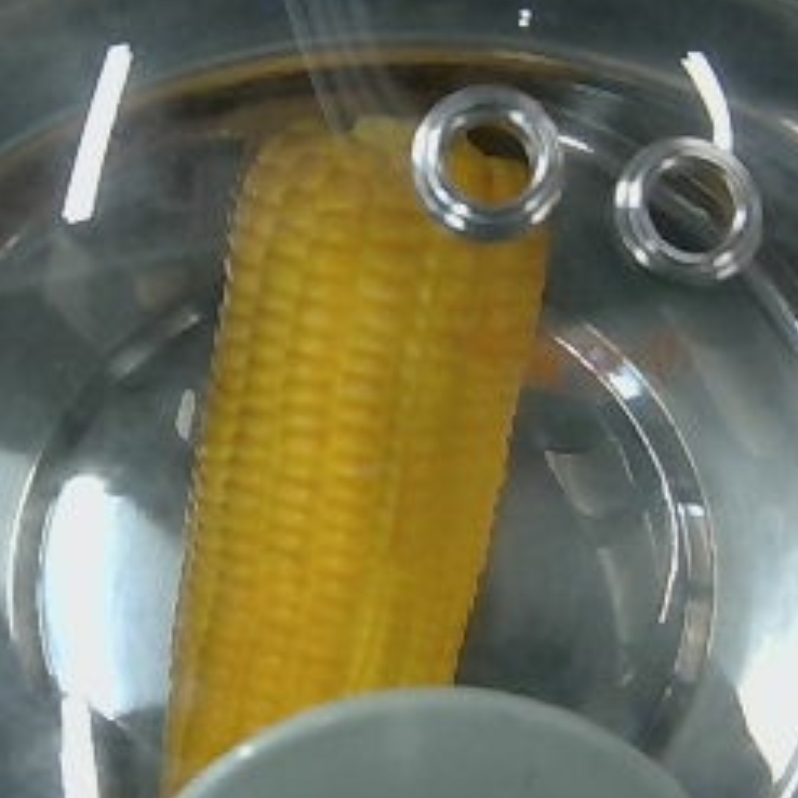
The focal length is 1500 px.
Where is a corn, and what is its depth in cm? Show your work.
Pixel: (371, 332)
Opposite edges: (203, 445), (498, 489)
Size in pixels = √((498 − 203)² + (489 − 445)²) = 298 px
Real size ≈ 4.8 cm
Distance from the camera = focal length × real size / size in pixels = 1500 × 4.8 / 298 = 24.2 cm
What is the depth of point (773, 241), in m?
0.228
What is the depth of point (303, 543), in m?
0.232
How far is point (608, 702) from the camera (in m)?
0.293
